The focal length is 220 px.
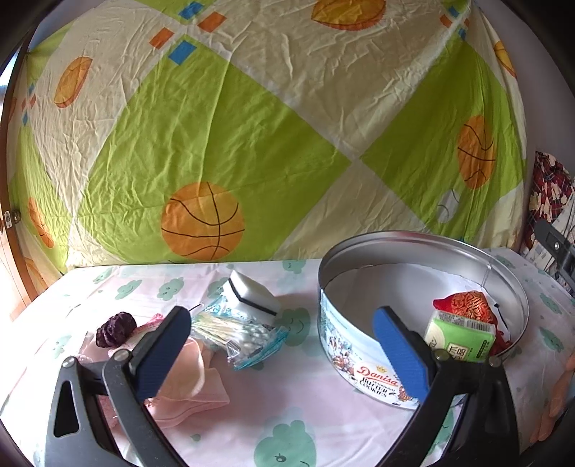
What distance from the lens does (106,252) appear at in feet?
1.207

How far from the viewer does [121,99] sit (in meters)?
0.234

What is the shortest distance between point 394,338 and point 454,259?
30.2cm

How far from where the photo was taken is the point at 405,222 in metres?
0.363

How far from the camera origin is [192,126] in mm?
268

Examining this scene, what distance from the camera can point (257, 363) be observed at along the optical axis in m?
0.194

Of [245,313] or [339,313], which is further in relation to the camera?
[245,313]

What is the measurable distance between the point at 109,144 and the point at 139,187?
0.358ft

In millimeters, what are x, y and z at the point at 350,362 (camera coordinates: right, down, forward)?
(57, 95, 156)

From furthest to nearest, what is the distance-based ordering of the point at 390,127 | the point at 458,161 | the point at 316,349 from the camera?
the point at 458,161 > the point at 390,127 > the point at 316,349

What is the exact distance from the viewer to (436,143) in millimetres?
297

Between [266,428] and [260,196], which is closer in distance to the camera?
[266,428]

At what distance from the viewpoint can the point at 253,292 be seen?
228 millimetres

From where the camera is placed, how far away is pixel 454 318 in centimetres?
14.1

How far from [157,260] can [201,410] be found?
322 millimetres

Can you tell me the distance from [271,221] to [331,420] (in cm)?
29.1

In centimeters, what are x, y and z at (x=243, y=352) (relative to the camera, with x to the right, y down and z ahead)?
(-3.3, 9.3, 17.2)

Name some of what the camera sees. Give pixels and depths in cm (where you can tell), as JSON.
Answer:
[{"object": "green tissue pack", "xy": [459, 338], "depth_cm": 12.7}, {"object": "round cookie tin", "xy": [359, 355], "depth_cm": 14.4}, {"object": "white sponge", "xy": [251, 296], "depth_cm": 22.6}, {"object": "pink cloth", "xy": [190, 391], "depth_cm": 12.8}, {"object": "red embroidered pouch", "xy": [467, 304]}]
